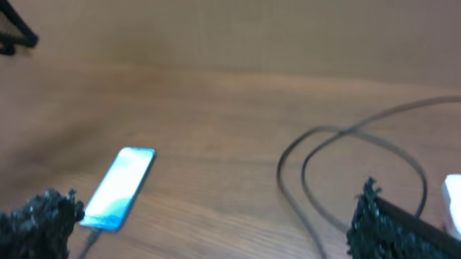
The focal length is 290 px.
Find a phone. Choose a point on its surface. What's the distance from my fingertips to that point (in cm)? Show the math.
Where the fingertips would meet: pixel (214, 207), depth: about 9.5 cm
Phone: pixel (108, 208), depth: about 48.0 cm
Ahead = object depth - fingertip depth = 48.0 - 9.5 = 38.5 cm
Right of the fingertips: about -17.6 cm
Down from the fingertips: about 14.4 cm
Total distance = sqrt(ahead^2 + right^2 + down^2) = sqrt(38.5^2 + (-17.6)^2 + 14.4^2) = 44.7 cm
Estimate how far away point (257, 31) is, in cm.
66.5
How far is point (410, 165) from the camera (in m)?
0.457
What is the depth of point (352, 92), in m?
0.610
